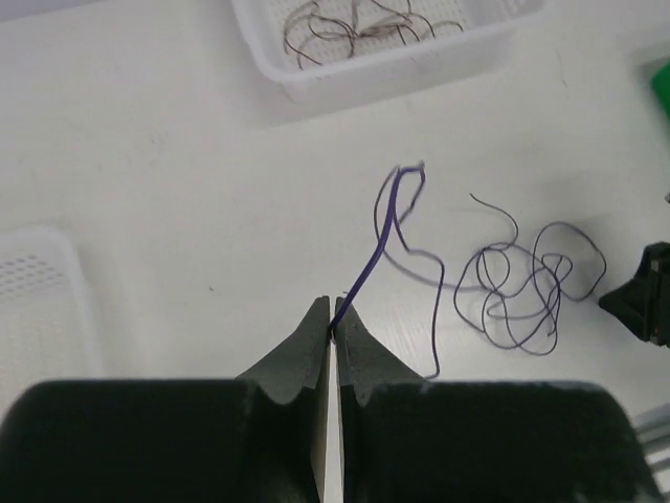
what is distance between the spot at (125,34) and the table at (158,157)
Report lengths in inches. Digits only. 7.6
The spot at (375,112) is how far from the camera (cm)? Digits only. 52.8
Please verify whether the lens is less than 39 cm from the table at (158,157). no
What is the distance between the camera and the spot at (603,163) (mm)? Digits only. 513
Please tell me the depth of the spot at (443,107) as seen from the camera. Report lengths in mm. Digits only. 530
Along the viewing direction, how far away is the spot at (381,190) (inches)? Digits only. 19.9
